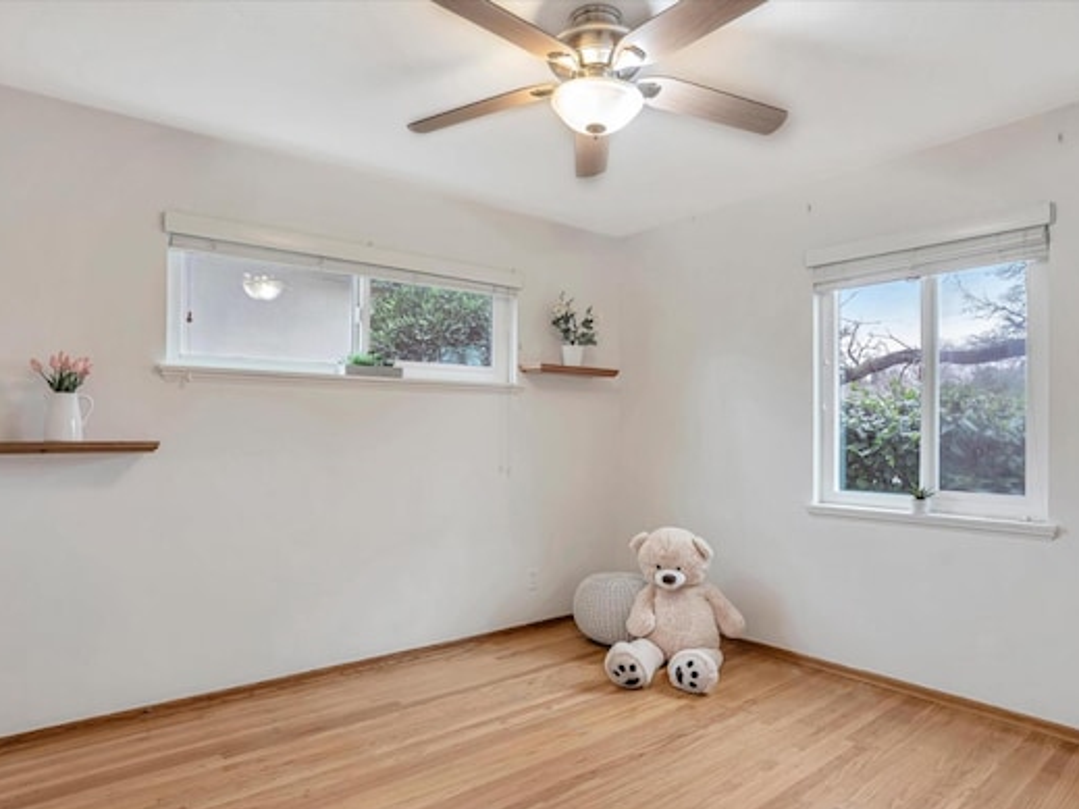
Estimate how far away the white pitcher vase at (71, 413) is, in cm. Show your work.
Edges: (68, 392), (68, 441)
Real size ≈ 17.9 cm
Size in pixels = 441 - 392 = 49 px
Focal length ≈ 670 px
Distance = focal length · real size / size in pixels = 670 · 17.9 / 49 = 244.8 cm
